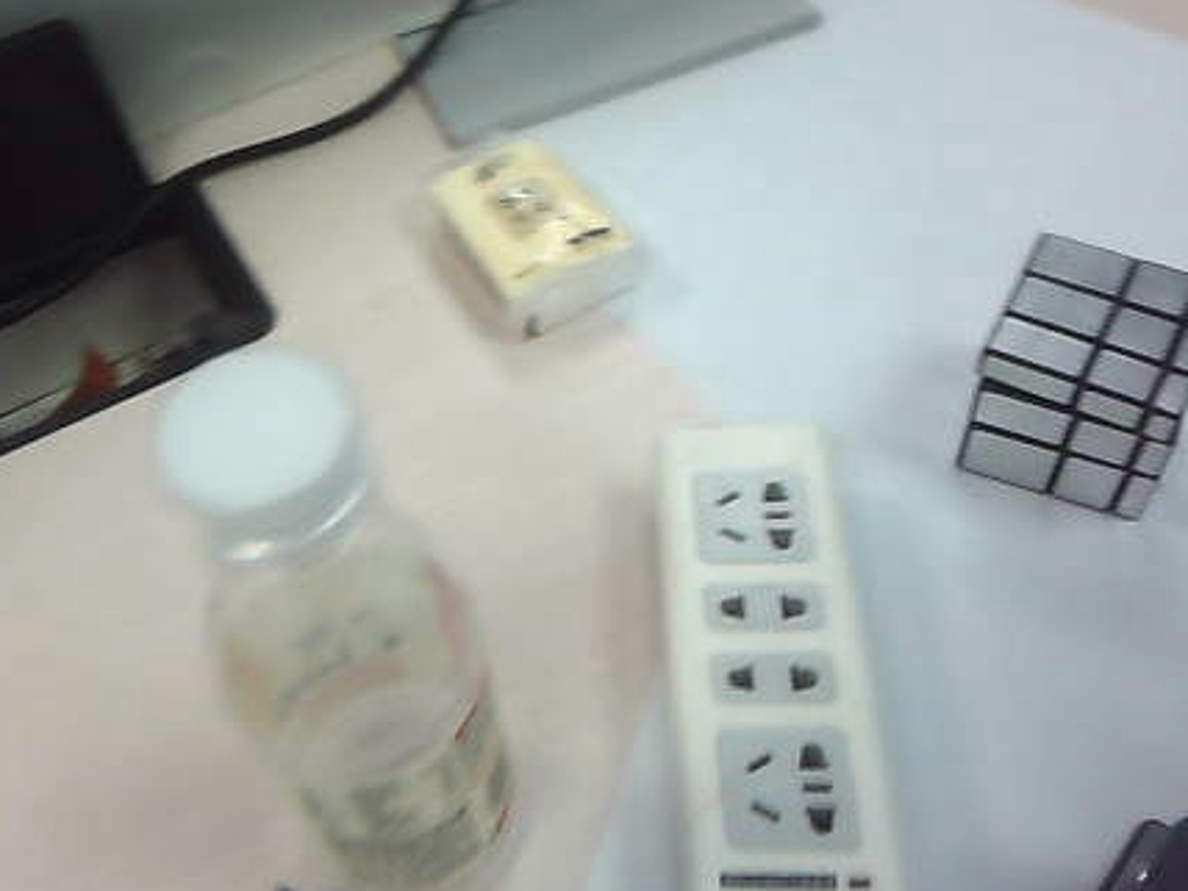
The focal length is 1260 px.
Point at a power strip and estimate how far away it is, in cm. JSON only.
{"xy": [778, 723], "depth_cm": 35.0}
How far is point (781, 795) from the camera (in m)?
0.338
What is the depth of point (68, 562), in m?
0.462
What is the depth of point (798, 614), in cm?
37.0
